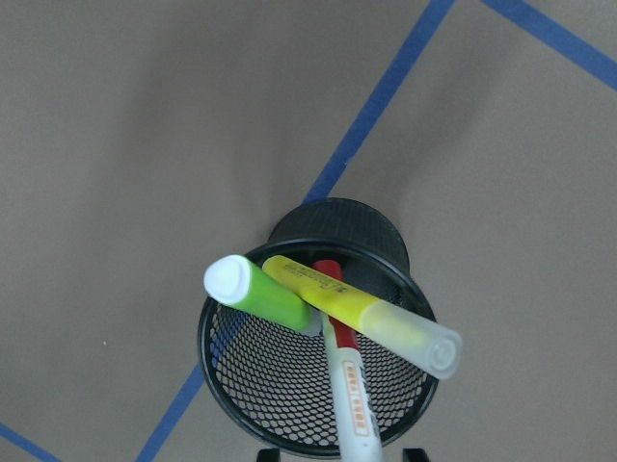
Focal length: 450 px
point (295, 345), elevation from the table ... 27 mm
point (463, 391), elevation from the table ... 0 mm
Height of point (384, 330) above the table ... 98 mm
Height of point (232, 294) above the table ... 120 mm
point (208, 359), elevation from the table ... 94 mm
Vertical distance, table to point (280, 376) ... 58 mm
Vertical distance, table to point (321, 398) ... 63 mm
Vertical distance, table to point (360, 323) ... 89 mm
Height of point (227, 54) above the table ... 0 mm
